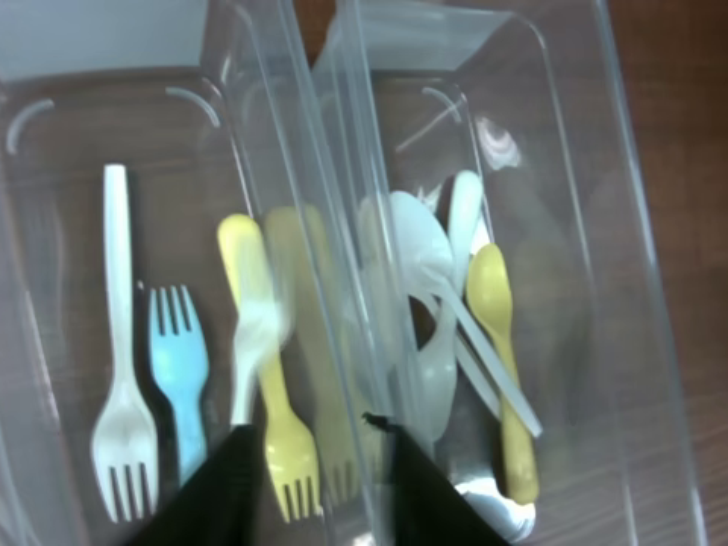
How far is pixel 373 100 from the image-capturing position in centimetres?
28.6

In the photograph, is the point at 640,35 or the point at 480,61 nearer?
the point at 480,61

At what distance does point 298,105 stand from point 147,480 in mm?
205

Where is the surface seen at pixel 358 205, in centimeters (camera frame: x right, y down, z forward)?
(-0.3, -3.7, 27.2)

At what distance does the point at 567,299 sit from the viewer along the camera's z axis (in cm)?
33.8

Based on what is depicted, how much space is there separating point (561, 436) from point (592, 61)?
25.9 cm

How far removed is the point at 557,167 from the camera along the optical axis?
0.344m

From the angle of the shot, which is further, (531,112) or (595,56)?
(595,56)

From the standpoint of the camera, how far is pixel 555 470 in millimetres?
322

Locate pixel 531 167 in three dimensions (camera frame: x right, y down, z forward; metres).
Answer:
(0.110, -0.070, 0.335)

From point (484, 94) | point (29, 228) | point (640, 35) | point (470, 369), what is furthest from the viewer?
point (640, 35)

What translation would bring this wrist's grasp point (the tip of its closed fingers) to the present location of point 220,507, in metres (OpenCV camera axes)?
(-0.010, -0.003, -0.031)

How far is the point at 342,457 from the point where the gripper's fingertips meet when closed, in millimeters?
182

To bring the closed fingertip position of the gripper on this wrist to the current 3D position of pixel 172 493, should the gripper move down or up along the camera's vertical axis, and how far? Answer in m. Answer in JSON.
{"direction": "down", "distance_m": 0.073}

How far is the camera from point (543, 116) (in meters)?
0.330

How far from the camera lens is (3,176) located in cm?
21.4

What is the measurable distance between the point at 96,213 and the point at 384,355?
0.164 metres

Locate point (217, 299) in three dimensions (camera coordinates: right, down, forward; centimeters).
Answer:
(-7.5, 1.4, 24.8)

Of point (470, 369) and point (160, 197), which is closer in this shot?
point (160, 197)

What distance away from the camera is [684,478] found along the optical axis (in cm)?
36.6

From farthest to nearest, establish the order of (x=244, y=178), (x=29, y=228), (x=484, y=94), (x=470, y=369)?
1. (x=484, y=94)
2. (x=470, y=369)
3. (x=244, y=178)
4. (x=29, y=228)

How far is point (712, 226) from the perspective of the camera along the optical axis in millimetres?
400

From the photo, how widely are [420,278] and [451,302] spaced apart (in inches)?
0.90

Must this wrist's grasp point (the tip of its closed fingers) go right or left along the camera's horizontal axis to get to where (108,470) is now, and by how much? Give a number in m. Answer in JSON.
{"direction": "left", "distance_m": 0.109}

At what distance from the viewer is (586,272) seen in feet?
1.137

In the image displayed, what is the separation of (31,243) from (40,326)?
1.55 inches

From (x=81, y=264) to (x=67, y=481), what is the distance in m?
0.101
